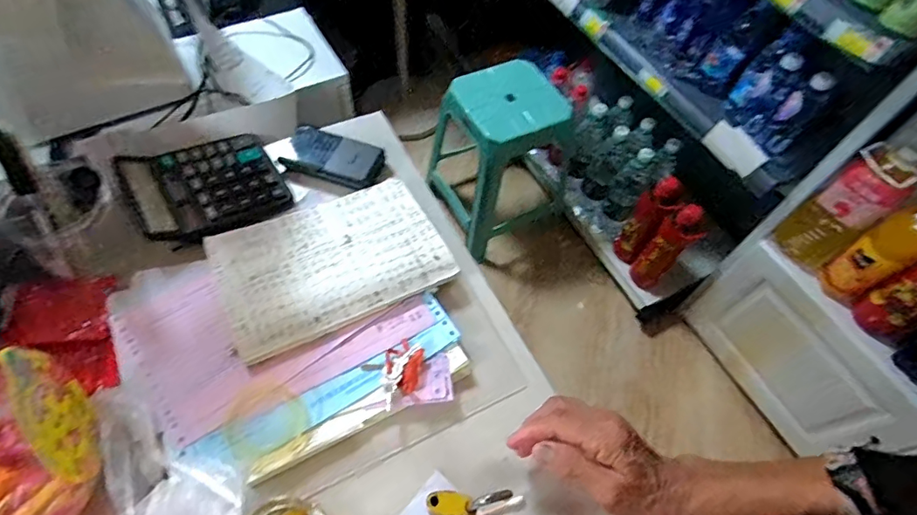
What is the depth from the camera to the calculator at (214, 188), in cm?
50.8
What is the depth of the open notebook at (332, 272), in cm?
46.5
